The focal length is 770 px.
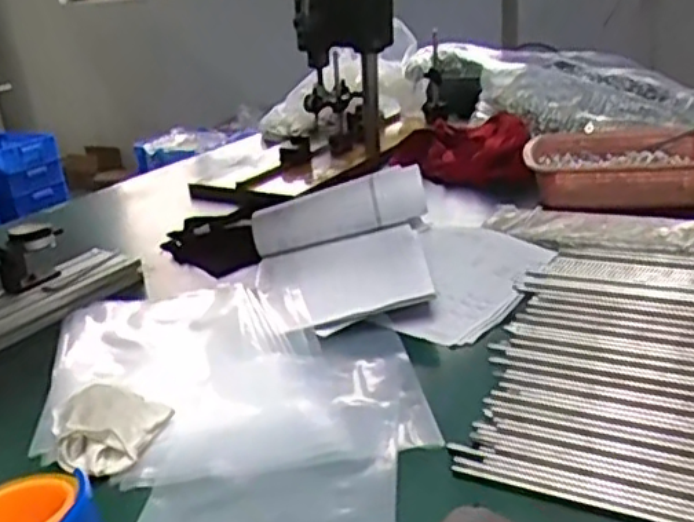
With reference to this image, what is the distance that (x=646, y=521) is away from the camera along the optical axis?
0.537 meters

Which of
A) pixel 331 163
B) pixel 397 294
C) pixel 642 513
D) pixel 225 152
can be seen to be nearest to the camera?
pixel 642 513

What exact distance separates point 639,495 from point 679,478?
3.2cm

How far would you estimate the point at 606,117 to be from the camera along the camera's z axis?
1281 millimetres

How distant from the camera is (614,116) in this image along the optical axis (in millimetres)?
1279

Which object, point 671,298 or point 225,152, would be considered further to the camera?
point 225,152

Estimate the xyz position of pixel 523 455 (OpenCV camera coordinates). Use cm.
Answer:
(13.8, 15.1, 59.9)

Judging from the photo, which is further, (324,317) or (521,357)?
(324,317)

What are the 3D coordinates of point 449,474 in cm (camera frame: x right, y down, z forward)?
(8.0, 16.7, 60.0)

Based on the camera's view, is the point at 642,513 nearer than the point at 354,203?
Yes

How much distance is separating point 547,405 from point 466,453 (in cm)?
8.1

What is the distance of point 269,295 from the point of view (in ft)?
3.037

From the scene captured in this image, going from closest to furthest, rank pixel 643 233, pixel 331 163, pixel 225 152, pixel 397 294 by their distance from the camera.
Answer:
pixel 397 294 → pixel 643 233 → pixel 331 163 → pixel 225 152

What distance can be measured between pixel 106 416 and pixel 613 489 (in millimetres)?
417

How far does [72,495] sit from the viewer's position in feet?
1.741

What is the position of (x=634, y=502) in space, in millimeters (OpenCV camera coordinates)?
(204, 172, 550)

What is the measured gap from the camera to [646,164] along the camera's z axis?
3.686ft

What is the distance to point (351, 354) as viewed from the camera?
2.559ft

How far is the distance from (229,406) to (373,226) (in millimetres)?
390

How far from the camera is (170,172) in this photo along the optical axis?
4.834 feet

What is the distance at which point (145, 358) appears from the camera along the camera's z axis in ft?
2.606

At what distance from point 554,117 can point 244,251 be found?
0.558 meters

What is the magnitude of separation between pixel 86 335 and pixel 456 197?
0.682 meters
